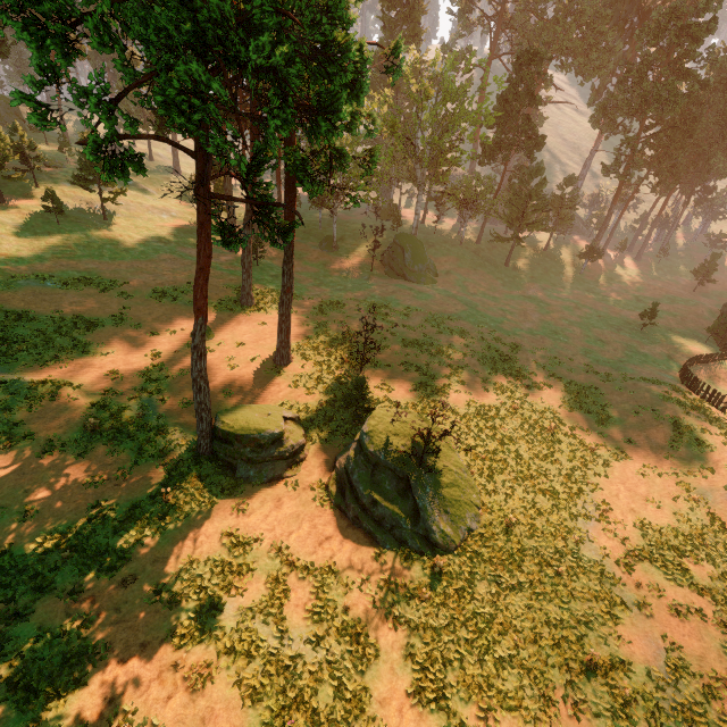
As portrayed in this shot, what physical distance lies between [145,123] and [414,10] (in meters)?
49.2

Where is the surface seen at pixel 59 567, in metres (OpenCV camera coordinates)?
(-11.38, 7.63, 13.61)

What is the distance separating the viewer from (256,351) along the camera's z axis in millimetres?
28203

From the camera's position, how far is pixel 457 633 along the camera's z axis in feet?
45.9

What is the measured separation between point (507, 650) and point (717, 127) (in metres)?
75.0

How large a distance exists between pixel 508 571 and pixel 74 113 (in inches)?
4192

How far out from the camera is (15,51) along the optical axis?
226 feet

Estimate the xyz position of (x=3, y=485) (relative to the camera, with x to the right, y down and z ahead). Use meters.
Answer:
(-15.53, 5.28, 15.70)

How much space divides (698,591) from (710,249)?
3019 inches

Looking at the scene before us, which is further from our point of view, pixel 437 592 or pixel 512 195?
pixel 512 195

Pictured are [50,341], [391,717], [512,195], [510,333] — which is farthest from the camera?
[512,195]

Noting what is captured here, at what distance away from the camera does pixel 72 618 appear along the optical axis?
40.2ft

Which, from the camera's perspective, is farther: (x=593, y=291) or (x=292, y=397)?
(x=593, y=291)

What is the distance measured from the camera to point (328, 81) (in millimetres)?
9914

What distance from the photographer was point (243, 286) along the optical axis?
32.8m

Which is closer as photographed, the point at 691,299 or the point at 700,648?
the point at 700,648

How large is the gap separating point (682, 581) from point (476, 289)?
37938 millimetres

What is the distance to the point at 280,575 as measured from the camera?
14594 mm

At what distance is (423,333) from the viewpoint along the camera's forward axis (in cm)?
3472

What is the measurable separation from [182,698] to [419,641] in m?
8.04

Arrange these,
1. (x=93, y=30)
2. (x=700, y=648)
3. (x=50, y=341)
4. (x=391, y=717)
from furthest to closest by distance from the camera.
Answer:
1. (x=50, y=341)
2. (x=700, y=648)
3. (x=391, y=717)
4. (x=93, y=30)

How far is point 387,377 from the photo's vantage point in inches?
1087

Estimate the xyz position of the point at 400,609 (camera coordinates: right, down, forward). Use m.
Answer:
(1.47, 9.79, 14.47)
